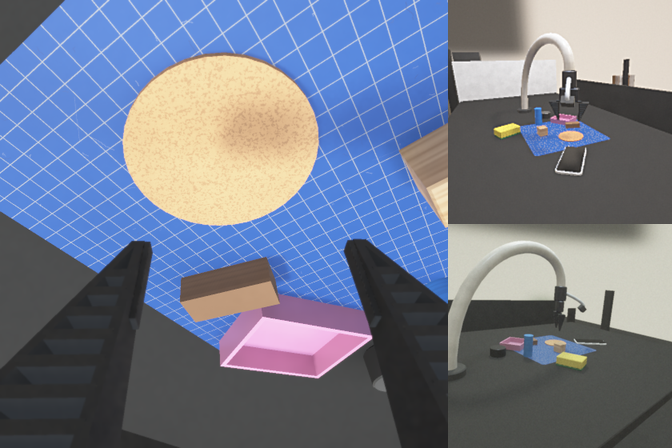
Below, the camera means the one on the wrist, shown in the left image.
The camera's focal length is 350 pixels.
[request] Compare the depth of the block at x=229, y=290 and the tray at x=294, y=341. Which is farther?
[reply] The tray.
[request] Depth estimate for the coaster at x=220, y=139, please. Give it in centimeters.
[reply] 17.3cm.
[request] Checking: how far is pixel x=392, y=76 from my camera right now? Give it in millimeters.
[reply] 159mm.
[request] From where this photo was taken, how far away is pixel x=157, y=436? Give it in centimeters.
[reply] 52.8cm.
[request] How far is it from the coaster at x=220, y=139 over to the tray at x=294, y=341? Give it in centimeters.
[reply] 22.6cm.
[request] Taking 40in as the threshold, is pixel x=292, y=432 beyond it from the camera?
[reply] No.
